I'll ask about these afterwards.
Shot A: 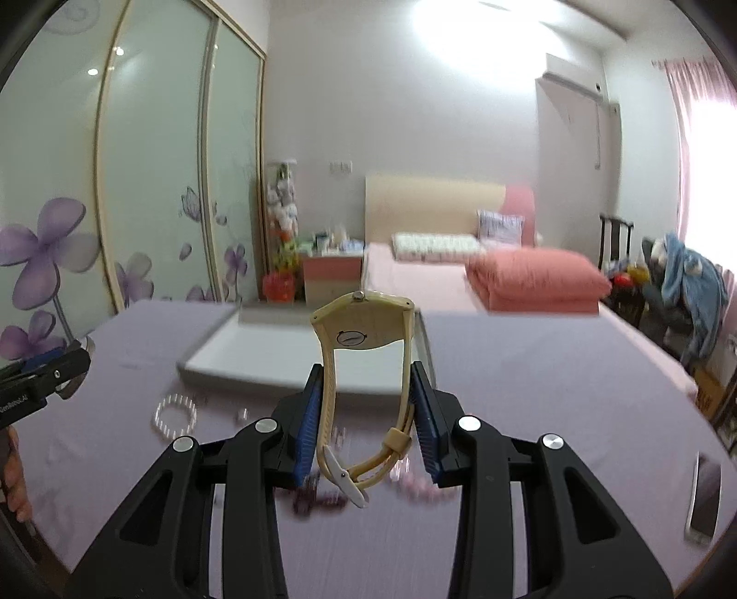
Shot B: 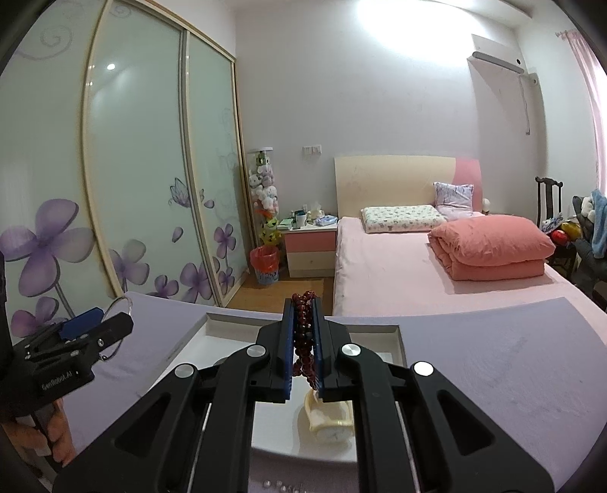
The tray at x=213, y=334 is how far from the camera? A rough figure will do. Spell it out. thirty-seven centimetres
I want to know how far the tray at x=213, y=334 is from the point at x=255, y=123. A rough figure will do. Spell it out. two hundred eighteen centimetres
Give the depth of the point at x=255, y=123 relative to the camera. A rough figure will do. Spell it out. two hundred four centimetres
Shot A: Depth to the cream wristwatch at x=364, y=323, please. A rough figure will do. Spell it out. thirteen centimetres
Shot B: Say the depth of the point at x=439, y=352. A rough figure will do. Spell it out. twenty-eight centimetres
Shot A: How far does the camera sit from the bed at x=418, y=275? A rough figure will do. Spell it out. one hundred sixty-seven centimetres
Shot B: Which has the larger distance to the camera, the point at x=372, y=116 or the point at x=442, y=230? the point at x=372, y=116
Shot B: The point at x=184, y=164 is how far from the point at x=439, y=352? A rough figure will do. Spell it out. one hundred sixty-two centimetres
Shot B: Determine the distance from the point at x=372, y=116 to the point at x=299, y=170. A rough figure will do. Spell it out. eighty-six centimetres
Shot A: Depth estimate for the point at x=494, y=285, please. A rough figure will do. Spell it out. one hundred twenty centimetres
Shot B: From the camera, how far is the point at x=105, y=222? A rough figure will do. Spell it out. seventy-seven centimetres
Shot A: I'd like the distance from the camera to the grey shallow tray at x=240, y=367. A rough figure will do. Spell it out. thirty-seven centimetres
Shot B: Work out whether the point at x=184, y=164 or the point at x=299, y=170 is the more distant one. the point at x=299, y=170
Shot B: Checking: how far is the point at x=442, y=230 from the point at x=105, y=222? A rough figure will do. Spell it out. one hundred seventy-three centimetres
